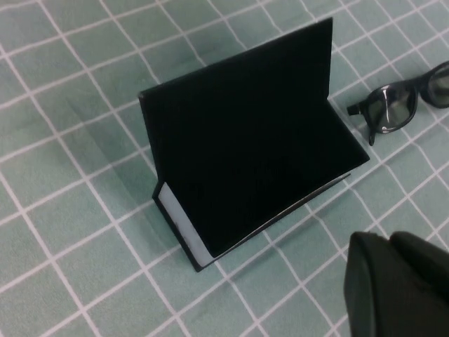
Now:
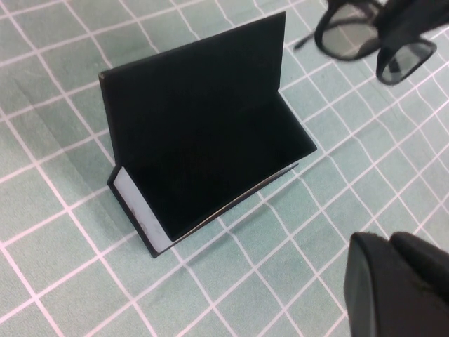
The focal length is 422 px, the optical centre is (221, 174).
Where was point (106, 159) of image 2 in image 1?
[151, 172]
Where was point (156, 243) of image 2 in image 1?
[200, 258]
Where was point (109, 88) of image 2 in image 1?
[149, 108]
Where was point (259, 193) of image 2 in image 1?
[307, 205]
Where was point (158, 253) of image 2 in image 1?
[201, 267]
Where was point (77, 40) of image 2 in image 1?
[125, 57]
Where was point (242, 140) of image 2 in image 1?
[287, 152]
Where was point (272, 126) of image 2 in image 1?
[320, 136]
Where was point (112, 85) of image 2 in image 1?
[152, 104]
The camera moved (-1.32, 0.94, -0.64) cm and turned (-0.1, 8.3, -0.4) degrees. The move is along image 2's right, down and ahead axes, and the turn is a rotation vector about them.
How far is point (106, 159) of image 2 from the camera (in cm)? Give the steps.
Same point in image 1: (151, 172)
Lens distortion: small
Without the rotation = (151, 172) rotated by (0.1, -8.3, 0.4) degrees = (86, 170)
Disparity in x = 86 − 106 = -20 px
Pixels from centre = 86 − 221 = -135 px
Depth = (focal length × move right − pixels from centre × move ahead) / disparity = (422 × (-1.32) − (-135) × (-0.64)) / (-20) = (-557.04 − 86.4) / (-20) = -643.44 / (-20) = 32.2 cm
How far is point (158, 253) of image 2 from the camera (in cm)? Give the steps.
Same point in image 1: (201, 267)
Lens distortion: small
Without the rotation = (201, 267) rotated by (0.1, -8.3, 0.4) degrees = (138, 268)
Disparity in x = 138 − 158 = -20 px
Pixels from centre = 138 − 221 = -83 px
Depth = (focal length × move right − pixels from centre × move ahead) / disparity = (422 × (-1.32) − (-83) × (-0.64)) / (-20) = (-557.04 − 53.12) / (-20) = -610.16 / (-20) = 30.5 cm
